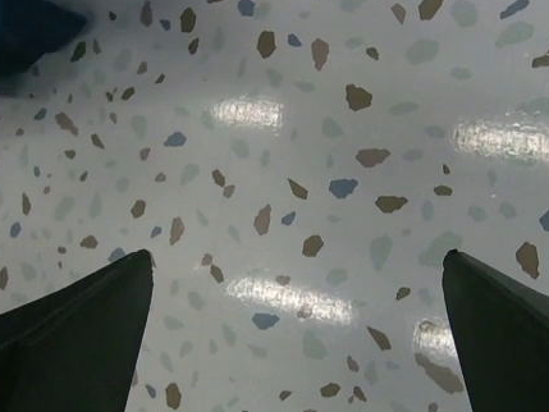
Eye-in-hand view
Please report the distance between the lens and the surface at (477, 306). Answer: Around 11.9 cm.
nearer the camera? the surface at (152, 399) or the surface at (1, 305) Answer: The surface at (152, 399).
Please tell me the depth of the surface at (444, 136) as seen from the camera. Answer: Around 28.6 cm.
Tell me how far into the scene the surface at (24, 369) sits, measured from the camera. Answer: Around 8.3 cm.
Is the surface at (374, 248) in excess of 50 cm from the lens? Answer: No.
